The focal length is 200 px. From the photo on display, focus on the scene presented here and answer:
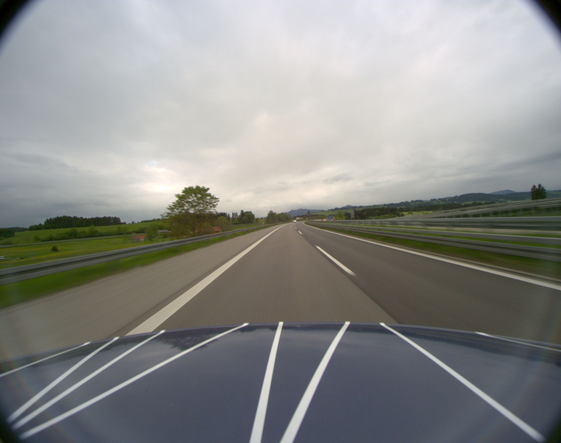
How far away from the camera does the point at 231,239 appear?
63.3 ft

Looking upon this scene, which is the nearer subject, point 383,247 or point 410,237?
point 410,237

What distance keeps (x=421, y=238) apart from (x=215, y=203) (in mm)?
26681

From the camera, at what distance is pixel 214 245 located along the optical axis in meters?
14.6

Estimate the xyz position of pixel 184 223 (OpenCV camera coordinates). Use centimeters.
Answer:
(-1452, 5, 2959)

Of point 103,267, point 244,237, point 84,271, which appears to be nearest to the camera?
point 84,271

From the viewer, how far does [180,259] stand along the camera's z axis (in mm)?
9264

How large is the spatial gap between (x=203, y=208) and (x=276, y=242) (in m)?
16.6

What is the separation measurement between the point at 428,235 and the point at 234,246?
11.0 metres

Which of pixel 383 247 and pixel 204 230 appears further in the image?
pixel 204 230

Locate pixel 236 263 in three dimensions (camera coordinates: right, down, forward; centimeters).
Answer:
(-182, 162, 803)

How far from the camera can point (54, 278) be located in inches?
187

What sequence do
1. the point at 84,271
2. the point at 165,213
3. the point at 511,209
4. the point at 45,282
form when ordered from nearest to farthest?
1. the point at 45,282
2. the point at 84,271
3. the point at 165,213
4. the point at 511,209

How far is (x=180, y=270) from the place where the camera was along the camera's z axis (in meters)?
7.17

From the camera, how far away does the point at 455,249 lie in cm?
743

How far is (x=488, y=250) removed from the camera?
6.32m

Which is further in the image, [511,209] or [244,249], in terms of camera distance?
[511,209]

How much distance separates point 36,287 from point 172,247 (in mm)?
4849

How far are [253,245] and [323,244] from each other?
4.74 meters

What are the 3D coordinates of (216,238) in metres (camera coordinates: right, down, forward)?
(-5.80, 1.35, 17.46)

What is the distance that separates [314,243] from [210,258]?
24.3ft

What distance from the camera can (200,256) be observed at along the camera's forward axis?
10.1 metres

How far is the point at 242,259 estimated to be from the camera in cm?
896
